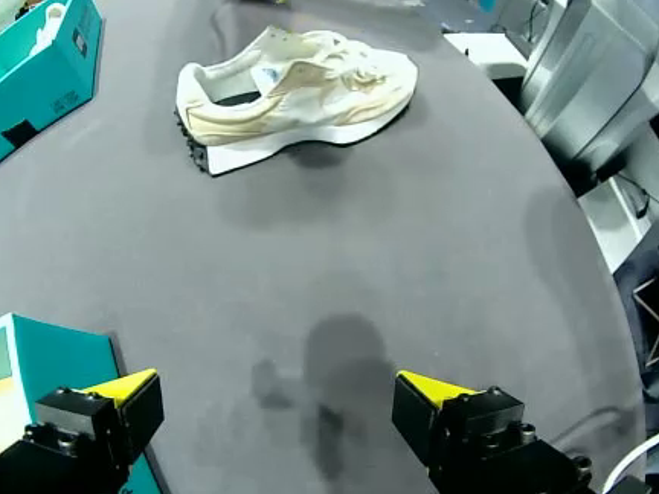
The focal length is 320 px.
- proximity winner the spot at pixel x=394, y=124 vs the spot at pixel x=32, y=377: spot at pixel x=32, y=377
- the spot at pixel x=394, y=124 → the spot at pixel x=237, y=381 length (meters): 0.341
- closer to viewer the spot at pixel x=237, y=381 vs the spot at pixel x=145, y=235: spot at pixel x=237, y=381
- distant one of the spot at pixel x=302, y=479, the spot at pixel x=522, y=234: spot at pixel x=522, y=234
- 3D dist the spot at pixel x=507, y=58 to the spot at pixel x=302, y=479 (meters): 1.162
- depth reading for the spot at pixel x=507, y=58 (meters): 0.796
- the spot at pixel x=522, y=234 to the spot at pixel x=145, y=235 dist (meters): 0.434
